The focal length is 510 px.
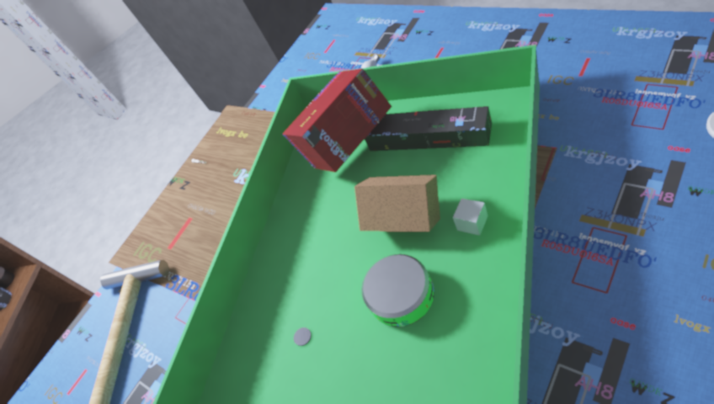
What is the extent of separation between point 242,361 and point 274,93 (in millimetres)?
535

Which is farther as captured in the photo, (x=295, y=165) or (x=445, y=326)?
(x=295, y=165)

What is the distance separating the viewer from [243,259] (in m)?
0.734

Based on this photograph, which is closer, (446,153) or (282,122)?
(446,153)

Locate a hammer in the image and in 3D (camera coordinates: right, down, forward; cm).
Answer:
[121,321], at (-34.7, 17.7, 74.4)

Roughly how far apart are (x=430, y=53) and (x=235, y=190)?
41.7cm

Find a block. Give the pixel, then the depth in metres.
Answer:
(471, 216), 0.628 metres

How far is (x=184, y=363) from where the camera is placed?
622 mm

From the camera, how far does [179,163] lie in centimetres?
222.4

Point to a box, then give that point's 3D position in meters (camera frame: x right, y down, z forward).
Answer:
(338,119), at (-0.027, -0.116, 0.717)

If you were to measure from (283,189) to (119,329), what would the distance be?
31.7 cm

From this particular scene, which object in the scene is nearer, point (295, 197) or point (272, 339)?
point (272, 339)

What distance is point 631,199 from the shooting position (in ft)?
1.983

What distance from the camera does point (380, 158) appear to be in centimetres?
78.2

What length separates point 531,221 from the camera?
23.61 inches

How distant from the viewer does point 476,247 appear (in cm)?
63.5

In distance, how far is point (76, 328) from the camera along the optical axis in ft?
2.627

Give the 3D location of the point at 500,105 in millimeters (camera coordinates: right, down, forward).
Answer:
(216, -145, 760)

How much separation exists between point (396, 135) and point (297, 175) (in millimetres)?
182

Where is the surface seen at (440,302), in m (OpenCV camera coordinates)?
(0.101, 0.121, 0.609)
